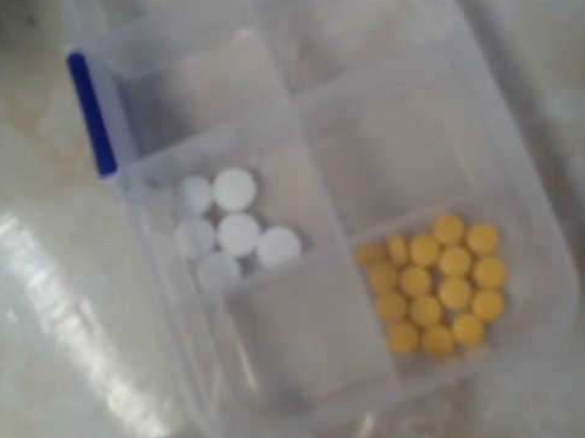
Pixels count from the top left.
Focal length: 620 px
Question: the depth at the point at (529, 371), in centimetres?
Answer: 11.1

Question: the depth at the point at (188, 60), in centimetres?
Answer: 12.7

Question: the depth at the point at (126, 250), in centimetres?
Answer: 12.4

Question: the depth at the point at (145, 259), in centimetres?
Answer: 12.3

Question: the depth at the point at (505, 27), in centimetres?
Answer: 11.9

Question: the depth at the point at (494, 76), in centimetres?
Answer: 11.8

